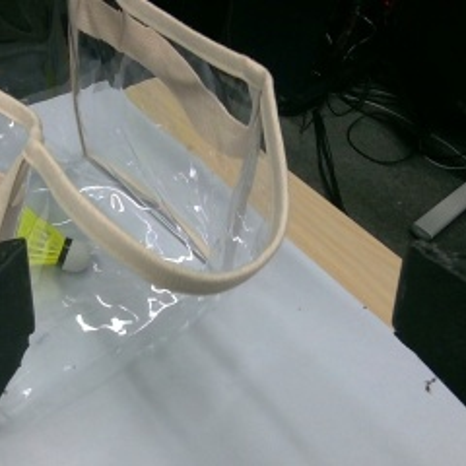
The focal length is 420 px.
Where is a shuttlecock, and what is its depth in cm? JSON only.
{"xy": [53, 249], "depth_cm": 33.9}
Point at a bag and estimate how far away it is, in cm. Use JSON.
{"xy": [53, 121], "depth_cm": 46.5}
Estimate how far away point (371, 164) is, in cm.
147.8
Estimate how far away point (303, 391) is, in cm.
31.1
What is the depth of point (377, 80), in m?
1.78
